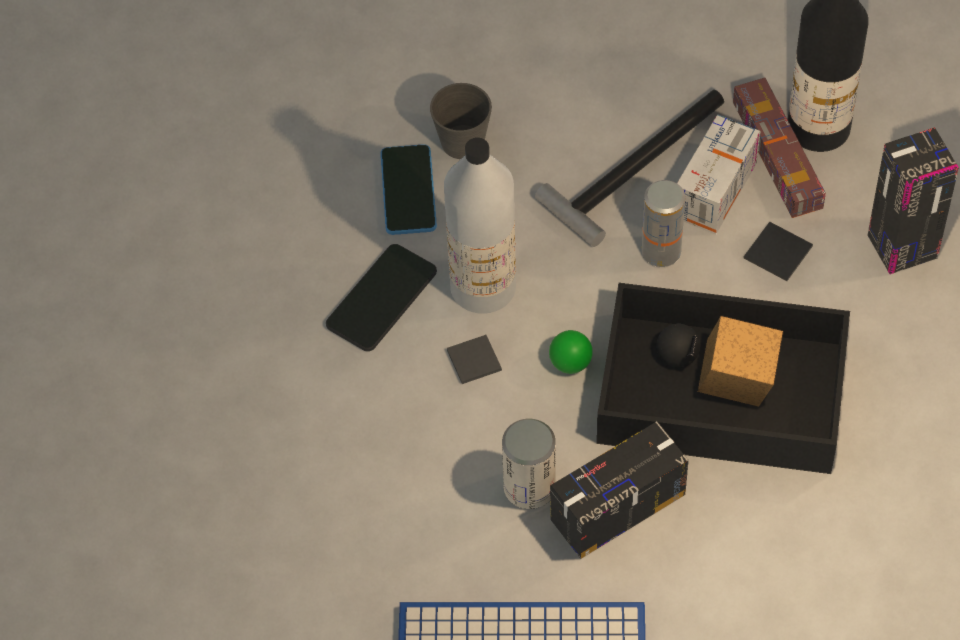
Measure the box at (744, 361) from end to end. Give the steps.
Physical size: about 9.1 cm
Opposite edges: (705, 352), (775, 369)
Apparent size = sqrt((775 - 705)^2 + (369 - 352)^2) = 72 px
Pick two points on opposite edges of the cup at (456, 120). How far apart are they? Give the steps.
Physical size: about 8.4 cm
Opposite edges: (436, 127), (491, 109)
Apparent size = sqrt((491 - 436)^2 + (127 - 109)^2) = 58 px
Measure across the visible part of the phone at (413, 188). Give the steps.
Physical size: about 6.8 cm
Opposite edges: (383, 191), (433, 187)
Apparent size = sqrt((433 - 383)^2 + (191 - 187)^2) = 50 px
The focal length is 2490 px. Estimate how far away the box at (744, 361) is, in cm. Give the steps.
Distance from the camera = focal length * physical size / apparent size = 2490 * 9.1 / 72 = 314.7 cm
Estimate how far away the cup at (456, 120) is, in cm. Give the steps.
Distance from the camera = focal length * physical size / apparent size = 2490 * 8.4 / 58 = 360.6 cm
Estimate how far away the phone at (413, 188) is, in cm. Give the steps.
Distance from the camera = focal length * physical size / apparent size = 2490 * 6.8 / 50 = 338.6 cm
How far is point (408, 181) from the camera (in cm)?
340.5
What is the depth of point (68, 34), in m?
3.569
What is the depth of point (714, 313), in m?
3.240
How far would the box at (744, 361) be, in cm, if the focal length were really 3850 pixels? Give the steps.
Distance from the camera = focal length * physical size / apparent size = 3850 * 9.1 / 72 = 486.6 cm
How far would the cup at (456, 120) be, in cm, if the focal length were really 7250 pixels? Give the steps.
Distance from the camera = focal length * physical size / apparent size = 7250 * 8.4 / 58 = 1050.0 cm
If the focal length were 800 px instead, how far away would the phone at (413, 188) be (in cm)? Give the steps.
Distance from the camera = focal length * physical size / apparent size = 800 * 6.8 / 50 = 108.8 cm
